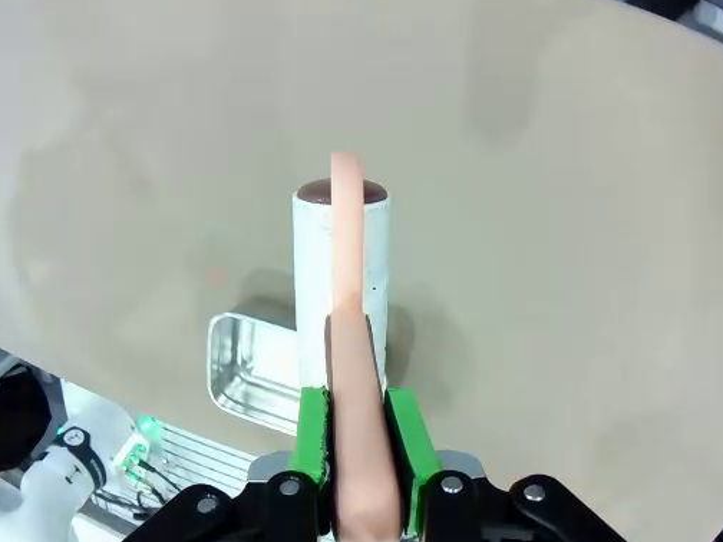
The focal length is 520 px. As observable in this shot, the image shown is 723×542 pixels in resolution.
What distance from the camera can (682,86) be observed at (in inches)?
14.20

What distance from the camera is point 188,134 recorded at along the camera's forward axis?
48.6cm

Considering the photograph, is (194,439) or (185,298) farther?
(194,439)

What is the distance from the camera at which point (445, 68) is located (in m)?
0.408

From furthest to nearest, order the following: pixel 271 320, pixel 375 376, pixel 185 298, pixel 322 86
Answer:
1. pixel 185 298
2. pixel 271 320
3. pixel 322 86
4. pixel 375 376

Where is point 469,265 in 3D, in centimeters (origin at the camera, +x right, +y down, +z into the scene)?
(9.9, -0.5, 47.0)

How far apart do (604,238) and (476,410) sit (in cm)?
22.5

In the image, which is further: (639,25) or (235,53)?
(235,53)

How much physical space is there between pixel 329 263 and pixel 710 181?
376mm

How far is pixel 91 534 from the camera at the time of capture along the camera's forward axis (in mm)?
1058

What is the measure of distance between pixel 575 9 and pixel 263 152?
0.307m

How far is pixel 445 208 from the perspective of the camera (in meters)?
0.455

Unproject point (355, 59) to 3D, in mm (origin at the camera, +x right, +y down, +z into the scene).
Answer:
(-6, -182, 423)

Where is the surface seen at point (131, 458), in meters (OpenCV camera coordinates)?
(-0.426, 0.340, 0.849)

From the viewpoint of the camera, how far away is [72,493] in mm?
704

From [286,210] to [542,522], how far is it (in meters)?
0.429

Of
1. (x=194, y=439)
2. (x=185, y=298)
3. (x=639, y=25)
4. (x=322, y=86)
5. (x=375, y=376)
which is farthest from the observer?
(x=194, y=439)

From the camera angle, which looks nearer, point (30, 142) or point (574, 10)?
point (574, 10)

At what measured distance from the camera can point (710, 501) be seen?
19.77 inches

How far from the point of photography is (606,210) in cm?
41.8

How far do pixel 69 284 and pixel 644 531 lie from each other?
815mm

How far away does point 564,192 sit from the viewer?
423 mm

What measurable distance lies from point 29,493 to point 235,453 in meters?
0.368
